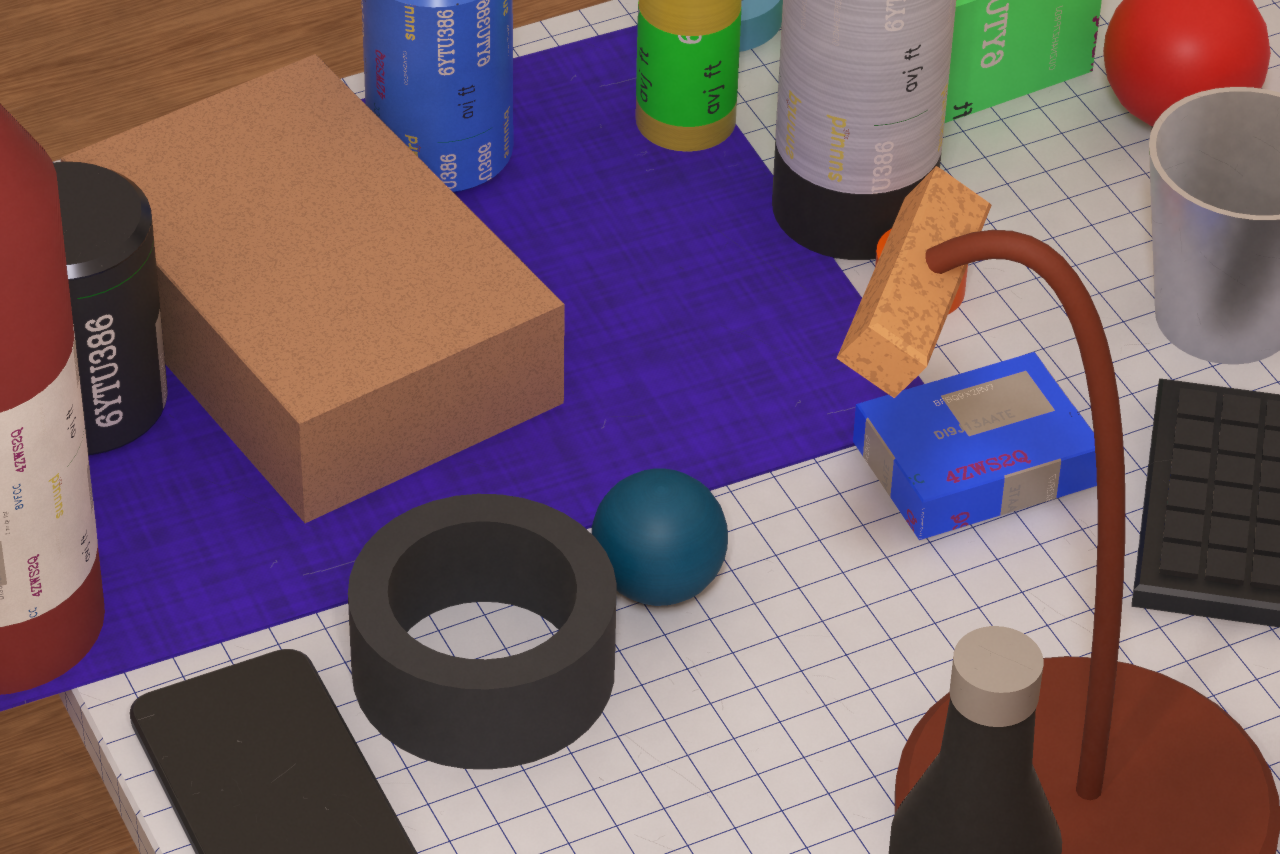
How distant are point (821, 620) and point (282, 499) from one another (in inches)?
9.32

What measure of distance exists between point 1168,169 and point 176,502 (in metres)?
0.46

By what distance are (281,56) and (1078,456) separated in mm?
1481

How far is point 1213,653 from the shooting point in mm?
1618

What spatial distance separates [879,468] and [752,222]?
6.88 inches

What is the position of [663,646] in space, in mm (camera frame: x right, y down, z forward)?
(10, 91, 1615)

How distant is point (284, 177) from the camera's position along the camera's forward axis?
172.7 centimetres

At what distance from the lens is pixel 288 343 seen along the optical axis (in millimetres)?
1650

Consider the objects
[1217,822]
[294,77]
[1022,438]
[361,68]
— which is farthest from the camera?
[361,68]

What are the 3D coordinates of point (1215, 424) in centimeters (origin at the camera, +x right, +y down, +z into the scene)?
(24.9, -0.1, 169.6)

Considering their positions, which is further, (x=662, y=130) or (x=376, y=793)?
(x=662, y=130)

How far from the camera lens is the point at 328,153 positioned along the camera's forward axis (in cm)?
173.9

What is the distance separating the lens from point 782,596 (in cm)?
163.7

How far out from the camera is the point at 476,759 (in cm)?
156.1

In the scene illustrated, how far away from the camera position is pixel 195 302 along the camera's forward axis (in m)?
1.67

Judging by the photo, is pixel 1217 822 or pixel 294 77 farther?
pixel 294 77

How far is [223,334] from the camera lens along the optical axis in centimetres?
165.4
